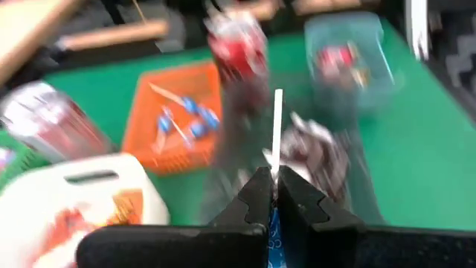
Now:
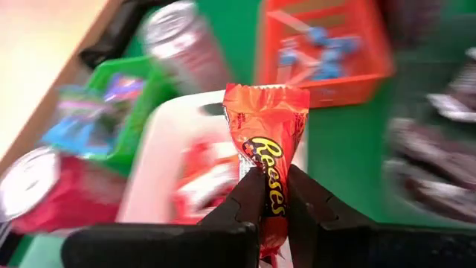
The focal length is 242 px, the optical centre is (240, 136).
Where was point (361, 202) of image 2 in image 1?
hidden
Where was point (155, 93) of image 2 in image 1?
[30, 162]
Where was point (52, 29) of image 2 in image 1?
out of view
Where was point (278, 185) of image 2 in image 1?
moved
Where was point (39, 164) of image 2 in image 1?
out of view
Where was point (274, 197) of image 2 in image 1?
moved
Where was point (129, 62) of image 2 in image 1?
[2, 131]
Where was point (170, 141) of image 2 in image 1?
[29, 214]
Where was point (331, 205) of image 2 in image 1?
on the gripper
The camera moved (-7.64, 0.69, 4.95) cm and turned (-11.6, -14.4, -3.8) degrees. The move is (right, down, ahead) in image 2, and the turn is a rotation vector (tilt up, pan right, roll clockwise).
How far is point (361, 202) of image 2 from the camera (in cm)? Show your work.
In image 1: hidden, so can't triangulate
Estimated depth ≈ 21.0 cm
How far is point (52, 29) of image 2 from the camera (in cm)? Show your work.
In image 1: out of view, so can't triangulate
Estimated depth ≈ 59.7 cm
